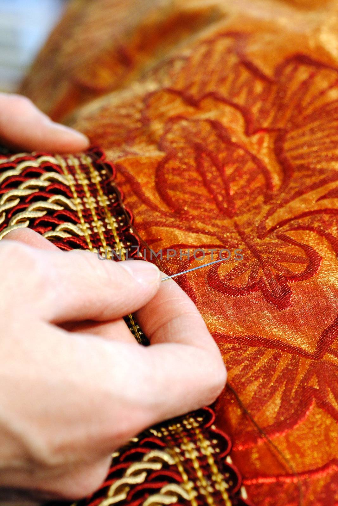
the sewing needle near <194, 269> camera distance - 22.8 centimetres.
